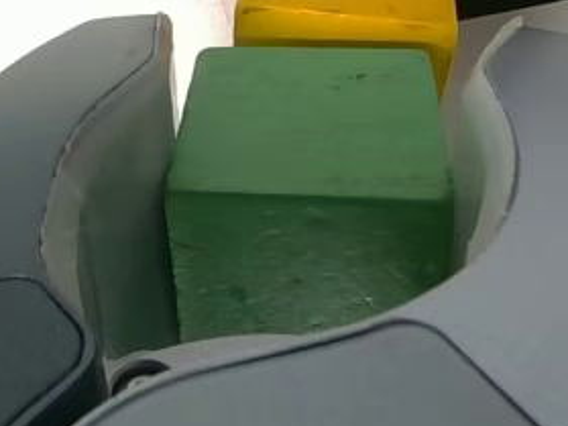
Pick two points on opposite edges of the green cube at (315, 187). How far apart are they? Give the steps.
Physical span ≈ 3.8 cm
Opposite edges: (165, 196), (451, 179)
Apparent span = √((451 − 165)² + (196 − 179)²) = 287 px
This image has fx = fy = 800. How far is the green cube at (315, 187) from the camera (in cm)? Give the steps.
Depth = focal length × physical span ÷ apparent span = 800 × 3.8 ÷ 287 = 10.6 cm
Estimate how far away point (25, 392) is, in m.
0.065
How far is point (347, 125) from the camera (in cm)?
11.4
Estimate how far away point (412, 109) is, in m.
0.116
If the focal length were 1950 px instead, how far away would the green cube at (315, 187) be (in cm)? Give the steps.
Depth = focal length × physical span ÷ apparent span = 1950 × 3.8 ÷ 287 = 25.8 cm
